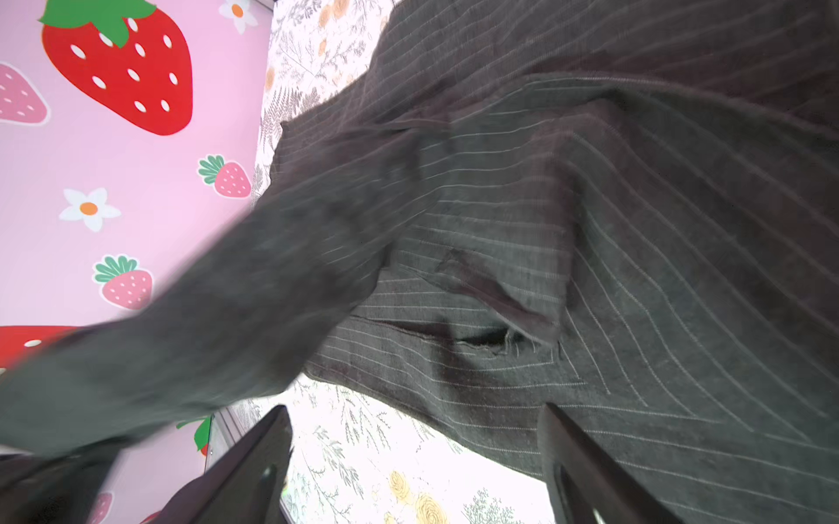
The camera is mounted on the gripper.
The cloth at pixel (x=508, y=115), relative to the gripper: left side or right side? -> My answer: right.
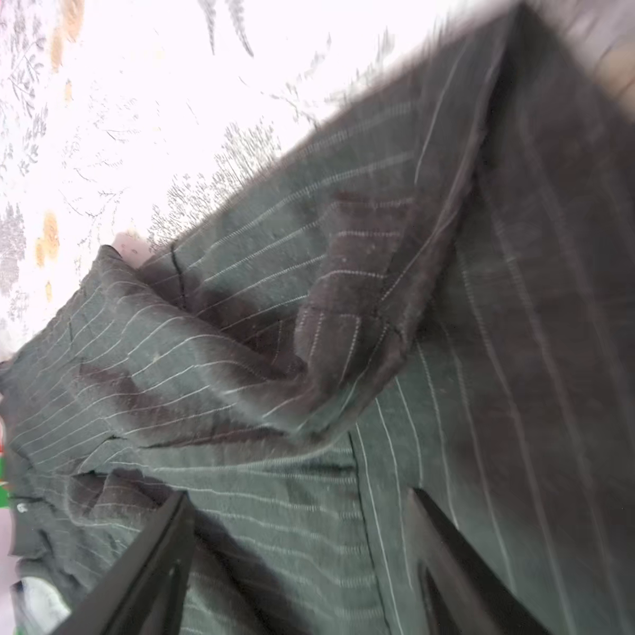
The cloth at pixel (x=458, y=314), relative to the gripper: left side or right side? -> My answer: right.
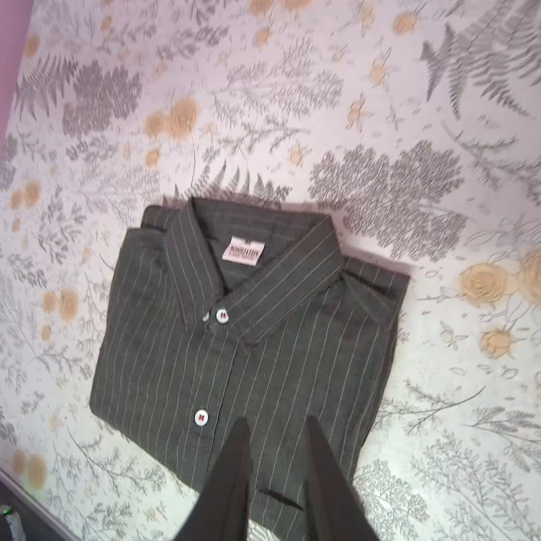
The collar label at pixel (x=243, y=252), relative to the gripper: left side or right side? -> My answer: left.
